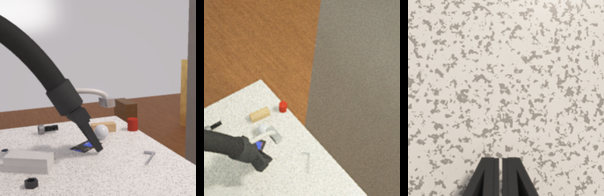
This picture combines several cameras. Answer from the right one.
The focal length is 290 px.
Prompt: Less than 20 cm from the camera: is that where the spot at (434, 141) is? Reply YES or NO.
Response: YES

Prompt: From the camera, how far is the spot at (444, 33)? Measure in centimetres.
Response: 11.8 cm

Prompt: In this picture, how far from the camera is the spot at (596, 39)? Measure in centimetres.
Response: 12.6 cm

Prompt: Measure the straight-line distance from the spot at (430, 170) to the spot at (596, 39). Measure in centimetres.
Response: 8.7 cm

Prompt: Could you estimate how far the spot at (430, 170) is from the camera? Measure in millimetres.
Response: 117 mm

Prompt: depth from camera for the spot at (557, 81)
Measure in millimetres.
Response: 124 mm

